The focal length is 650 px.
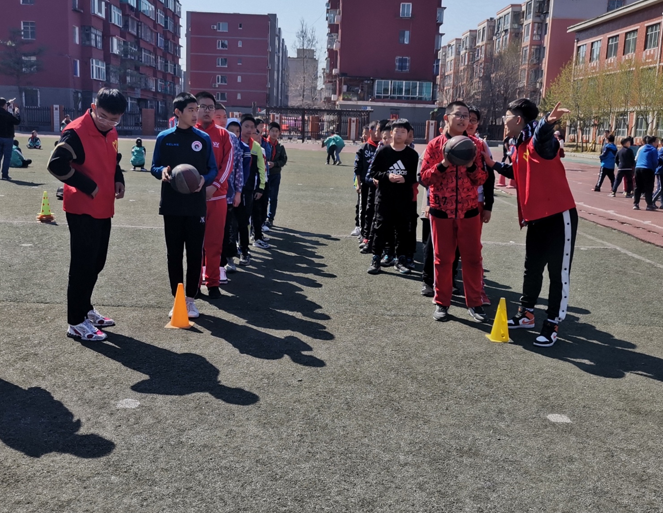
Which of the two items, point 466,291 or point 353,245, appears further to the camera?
point 353,245

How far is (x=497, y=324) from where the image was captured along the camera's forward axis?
6223 millimetres

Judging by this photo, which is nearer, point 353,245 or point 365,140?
point 353,245

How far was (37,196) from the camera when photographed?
1488 centimetres

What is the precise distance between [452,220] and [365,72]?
72.3 m

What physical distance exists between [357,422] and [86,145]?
316 cm

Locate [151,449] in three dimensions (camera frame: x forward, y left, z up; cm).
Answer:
(378, 105, -112)

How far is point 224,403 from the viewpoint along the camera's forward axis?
14.7 ft

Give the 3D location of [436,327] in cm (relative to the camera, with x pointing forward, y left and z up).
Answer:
(656, -105, -71)

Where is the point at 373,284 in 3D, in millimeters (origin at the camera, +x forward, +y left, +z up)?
(8386, -534, -352)

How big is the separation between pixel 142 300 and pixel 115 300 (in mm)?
286

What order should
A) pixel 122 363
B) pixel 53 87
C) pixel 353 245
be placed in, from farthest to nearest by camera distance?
pixel 53 87 → pixel 353 245 → pixel 122 363

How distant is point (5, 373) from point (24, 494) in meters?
1.80

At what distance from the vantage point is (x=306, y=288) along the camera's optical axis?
7979 millimetres

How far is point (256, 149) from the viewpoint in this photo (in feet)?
32.0

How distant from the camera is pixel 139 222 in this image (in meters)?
12.2

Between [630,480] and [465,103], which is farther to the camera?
[465,103]

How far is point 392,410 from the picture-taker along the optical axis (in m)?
4.52

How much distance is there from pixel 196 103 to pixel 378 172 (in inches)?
134

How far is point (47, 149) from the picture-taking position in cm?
3240

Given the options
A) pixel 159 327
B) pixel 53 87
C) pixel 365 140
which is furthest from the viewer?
pixel 53 87

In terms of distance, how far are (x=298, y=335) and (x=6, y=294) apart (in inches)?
129

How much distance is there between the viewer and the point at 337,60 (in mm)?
79379
